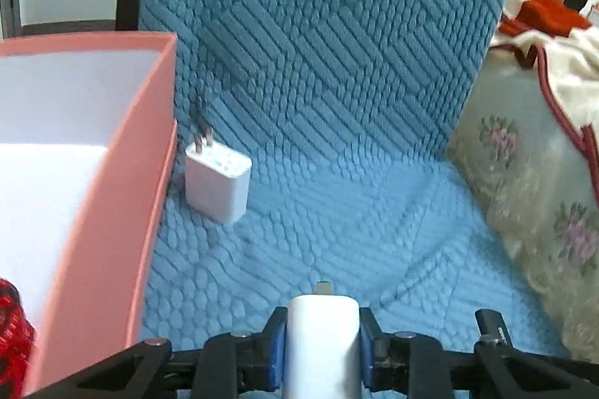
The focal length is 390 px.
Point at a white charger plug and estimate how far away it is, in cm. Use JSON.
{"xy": [216, 168], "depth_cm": 27.8}
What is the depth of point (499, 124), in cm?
42.0
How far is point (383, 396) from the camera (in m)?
0.23
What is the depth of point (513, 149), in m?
0.40
